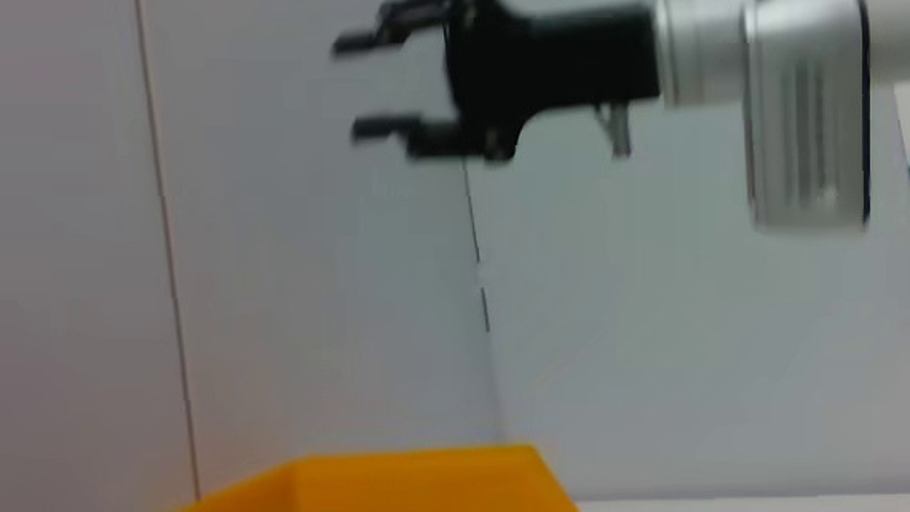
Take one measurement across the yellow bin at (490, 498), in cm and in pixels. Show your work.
Actual span ≈ 21.8 cm
Edge pixels: (203, 500), (569, 500)
Span in pixels = 569 − 203 = 366 px
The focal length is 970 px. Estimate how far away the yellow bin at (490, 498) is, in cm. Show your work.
Depth = focal length × actual span / span in pixels = 970 × 21.8 / 366 = 57.8 cm
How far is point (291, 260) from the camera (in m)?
0.706
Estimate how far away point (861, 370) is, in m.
0.827
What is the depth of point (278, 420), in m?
0.669
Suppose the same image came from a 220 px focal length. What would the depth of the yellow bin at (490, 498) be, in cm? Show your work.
Depth = focal length × actual span / span in pixels = 220 × 21.8 / 366 = 13.1 cm
